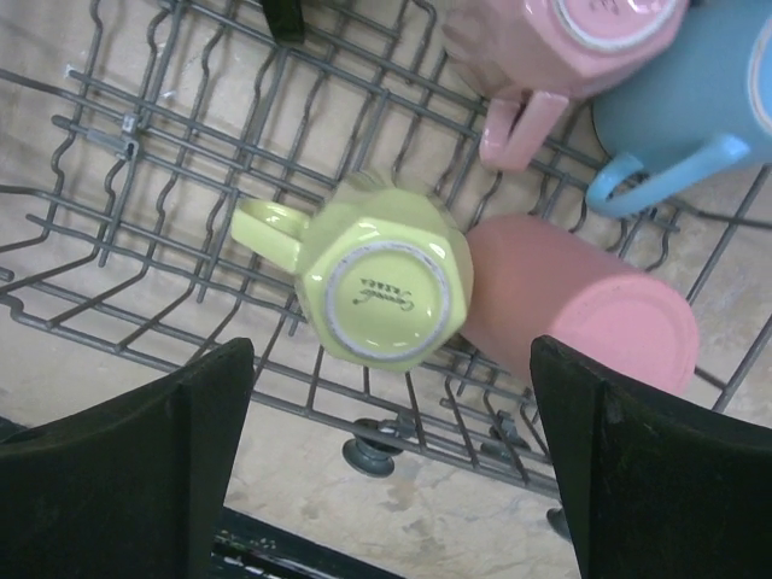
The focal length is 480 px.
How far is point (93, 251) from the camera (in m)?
0.28
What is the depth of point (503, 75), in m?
0.20
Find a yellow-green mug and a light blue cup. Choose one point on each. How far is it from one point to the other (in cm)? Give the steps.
Yellow-green mug: pixel (379, 264), depth ~ 17.4 cm
Light blue cup: pixel (690, 120), depth ~ 20.5 cm
Offset in the image plane ~ 15.1 cm
Depth offset = 20.5 - 17.4 = 3.1 cm
Total distance = sqrt(offset in the image plane**2 + depth offset**2) = sqrt(15.1**2 + 3.1**2) = 15.4 cm
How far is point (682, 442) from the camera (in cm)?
7.0
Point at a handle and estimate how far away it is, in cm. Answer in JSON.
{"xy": [515, 132], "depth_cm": 21.5}
